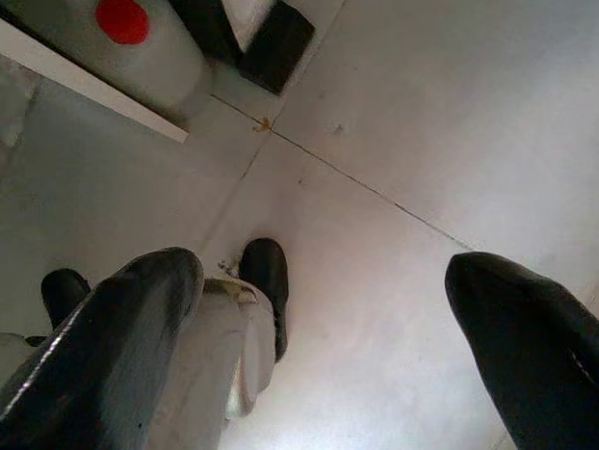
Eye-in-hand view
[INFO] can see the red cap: yes
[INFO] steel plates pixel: no steel plates visible
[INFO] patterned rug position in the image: not in the image
